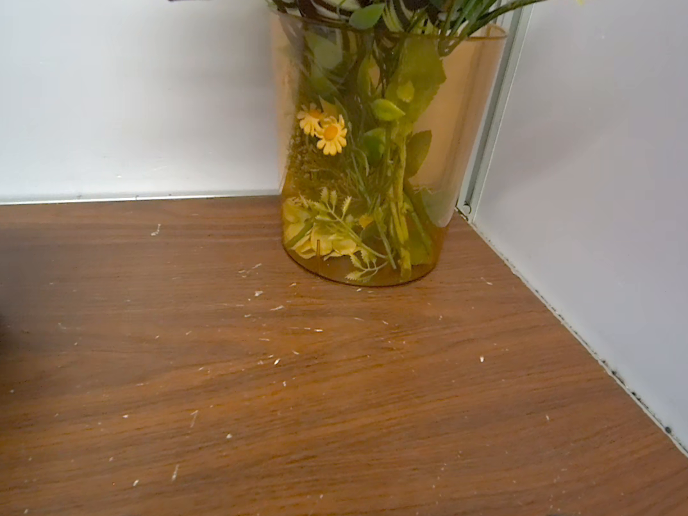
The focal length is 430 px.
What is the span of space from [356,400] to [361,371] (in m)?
0.024

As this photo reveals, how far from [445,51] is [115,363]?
26.9 centimetres

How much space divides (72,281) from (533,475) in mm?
330

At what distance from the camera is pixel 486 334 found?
0.317m

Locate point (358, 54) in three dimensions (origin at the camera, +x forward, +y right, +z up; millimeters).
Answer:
(275, 8, 114)

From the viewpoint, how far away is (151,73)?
0.403 metres

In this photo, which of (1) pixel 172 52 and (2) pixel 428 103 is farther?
(1) pixel 172 52

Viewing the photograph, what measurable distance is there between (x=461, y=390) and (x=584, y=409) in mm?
75

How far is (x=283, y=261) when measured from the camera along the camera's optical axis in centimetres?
36.9

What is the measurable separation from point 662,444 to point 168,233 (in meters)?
0.391

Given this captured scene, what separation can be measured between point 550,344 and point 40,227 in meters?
0.436

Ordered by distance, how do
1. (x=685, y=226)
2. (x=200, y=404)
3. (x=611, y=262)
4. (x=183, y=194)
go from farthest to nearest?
(x=183, y=194) → (x=611, y=262) → (x=685, y=226) → (x=200, y=404)

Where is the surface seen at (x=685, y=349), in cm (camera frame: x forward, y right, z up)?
(27.4, 20.9, -5.4)

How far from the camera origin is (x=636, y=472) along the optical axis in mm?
233

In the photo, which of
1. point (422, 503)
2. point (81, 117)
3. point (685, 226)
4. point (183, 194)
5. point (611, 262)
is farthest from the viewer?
point (183, 194)

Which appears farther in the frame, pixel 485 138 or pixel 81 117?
pixel 485 138

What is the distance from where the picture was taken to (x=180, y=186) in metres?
0.451

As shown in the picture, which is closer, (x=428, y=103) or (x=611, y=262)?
(x=428, y=103)

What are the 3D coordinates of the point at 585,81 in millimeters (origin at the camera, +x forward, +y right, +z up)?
(351, 181, 122)

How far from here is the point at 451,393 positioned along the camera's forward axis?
0.867 feet

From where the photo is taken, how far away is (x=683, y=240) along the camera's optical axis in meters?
0.279

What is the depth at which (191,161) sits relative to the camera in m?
0.444

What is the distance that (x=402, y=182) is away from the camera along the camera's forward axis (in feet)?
1.034
